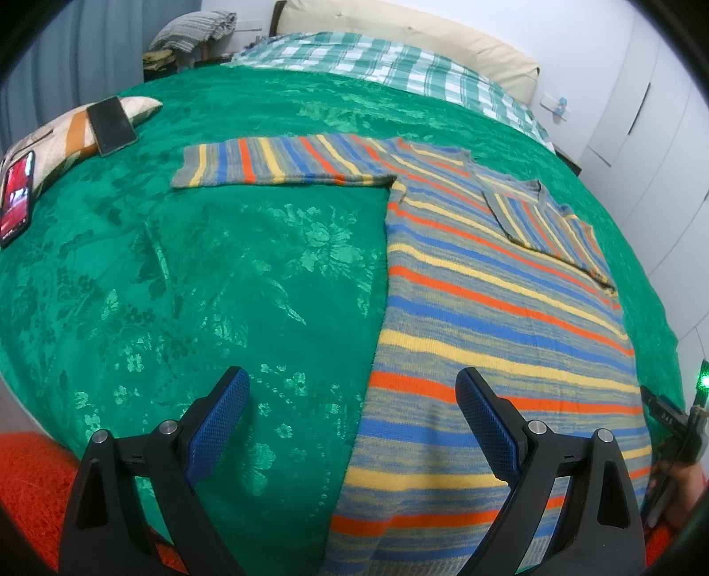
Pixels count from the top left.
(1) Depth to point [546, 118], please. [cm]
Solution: 126.3cm.
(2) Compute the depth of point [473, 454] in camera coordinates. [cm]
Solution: 12.8cm.
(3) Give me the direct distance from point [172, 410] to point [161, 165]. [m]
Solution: 0.284m.
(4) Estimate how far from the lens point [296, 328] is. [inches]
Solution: 6.3in.
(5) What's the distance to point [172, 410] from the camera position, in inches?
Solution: 4.5in.
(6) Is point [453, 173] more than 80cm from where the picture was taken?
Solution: No.
